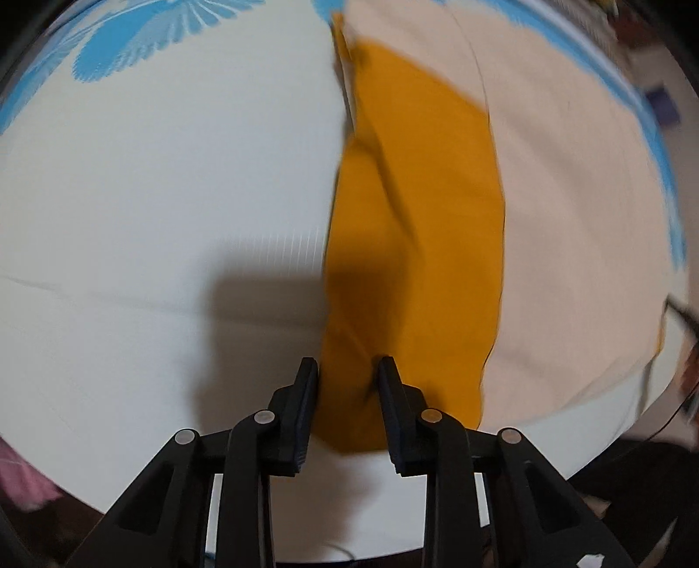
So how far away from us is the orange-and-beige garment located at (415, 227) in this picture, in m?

0.122 m

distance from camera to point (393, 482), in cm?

15.1 cm

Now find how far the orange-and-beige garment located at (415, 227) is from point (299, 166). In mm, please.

75 mm

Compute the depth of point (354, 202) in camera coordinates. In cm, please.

12.4 cm

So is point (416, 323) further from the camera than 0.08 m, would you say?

yes

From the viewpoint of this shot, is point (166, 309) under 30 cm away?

yes

